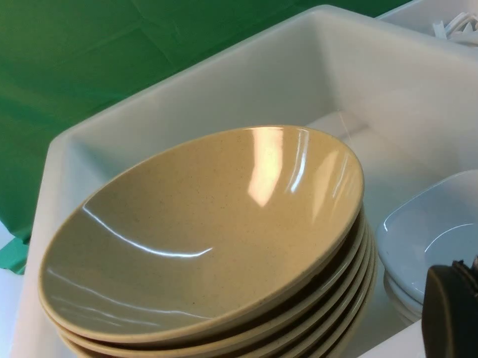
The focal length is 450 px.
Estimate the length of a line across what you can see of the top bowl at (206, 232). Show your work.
Physical size: about 21.1 cm
Opposite edges: (50, 314), (357, 160)
Size in pixels = sqrt((357 - 50)^2 + (314 - 160)^2) = 343 px
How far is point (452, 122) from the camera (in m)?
0.432
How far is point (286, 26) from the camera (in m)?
0.598
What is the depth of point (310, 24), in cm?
60.4
